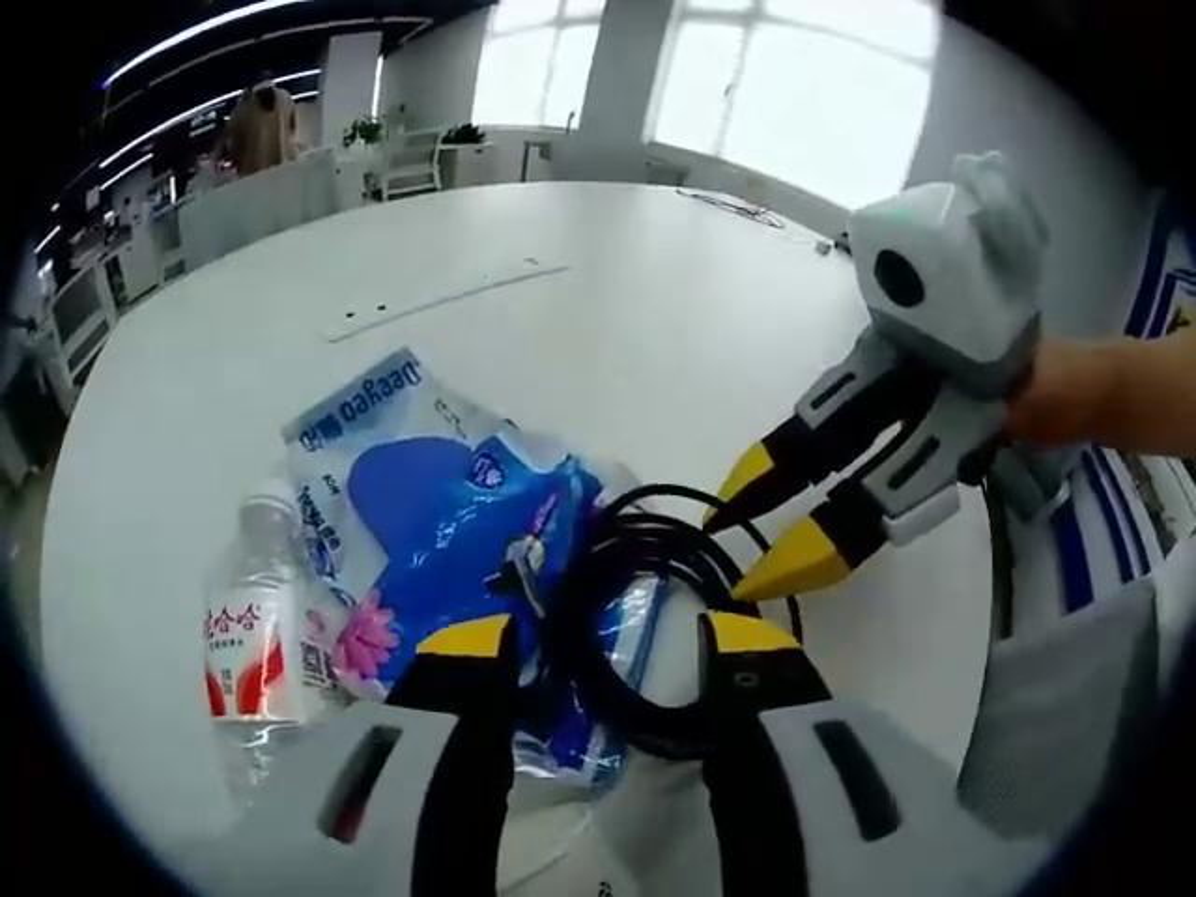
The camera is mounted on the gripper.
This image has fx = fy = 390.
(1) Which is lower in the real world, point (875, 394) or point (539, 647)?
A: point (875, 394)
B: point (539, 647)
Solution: B
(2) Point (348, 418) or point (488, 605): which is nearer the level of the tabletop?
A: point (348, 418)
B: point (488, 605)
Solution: A
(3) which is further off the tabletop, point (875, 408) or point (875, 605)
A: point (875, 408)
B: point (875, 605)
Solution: A
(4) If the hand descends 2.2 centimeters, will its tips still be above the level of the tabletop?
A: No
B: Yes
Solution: B
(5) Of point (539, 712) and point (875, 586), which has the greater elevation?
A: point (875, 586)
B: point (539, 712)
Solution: B
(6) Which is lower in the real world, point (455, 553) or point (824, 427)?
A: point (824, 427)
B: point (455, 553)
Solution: B
